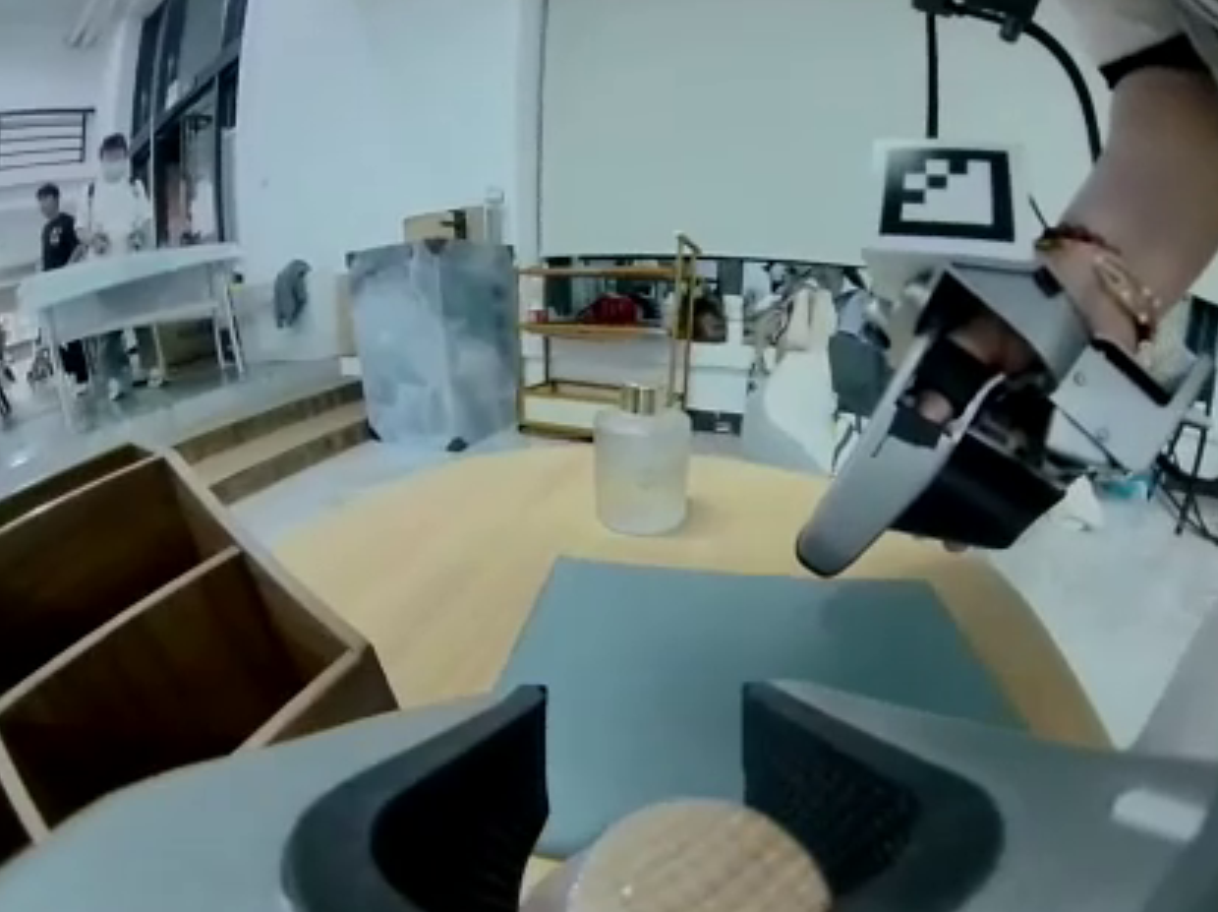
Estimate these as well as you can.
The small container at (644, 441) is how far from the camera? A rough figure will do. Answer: roughly 28 cm
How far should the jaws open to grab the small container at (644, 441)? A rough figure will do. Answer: roughly 6 cm
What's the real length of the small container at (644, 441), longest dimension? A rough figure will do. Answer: roughly 10 cm
